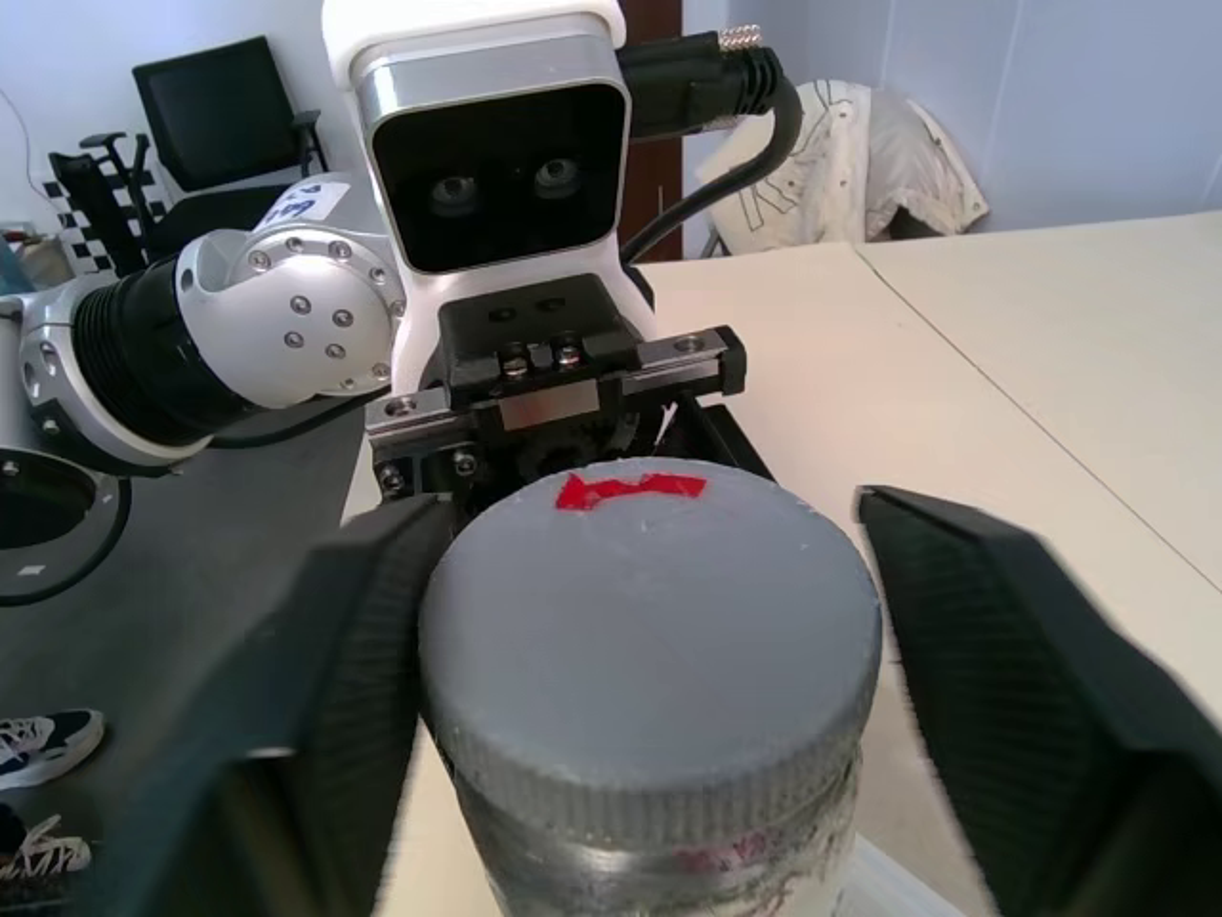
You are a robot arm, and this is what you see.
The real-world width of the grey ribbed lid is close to 4.6 centimeters.
